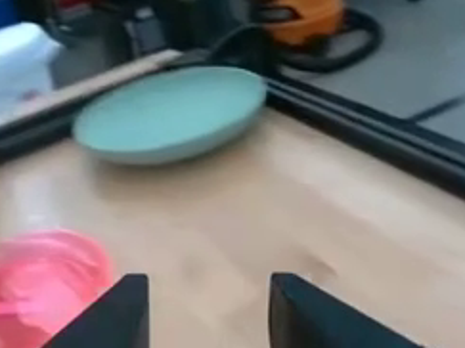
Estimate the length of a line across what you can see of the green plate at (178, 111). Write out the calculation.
Actual size ≈ 19.2 cm
Opposite edges: (75, 135), (265, 98)
Size in pixels = √((265 − 75)² + (135 − 98)²) = 194 px
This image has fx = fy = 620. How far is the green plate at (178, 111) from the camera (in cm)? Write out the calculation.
Distance = focal length × actual size ÷ size in pixels = 620 × 19.2 ÷ 194 = 61.4 cm
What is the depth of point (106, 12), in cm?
320.6
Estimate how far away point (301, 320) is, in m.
0.09
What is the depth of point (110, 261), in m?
0.47
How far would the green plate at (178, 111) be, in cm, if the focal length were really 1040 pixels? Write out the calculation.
Distance = focal length × actual size ÷ size in pixels = 1040 × 19.2 ÷ 194 = 102.9 cm
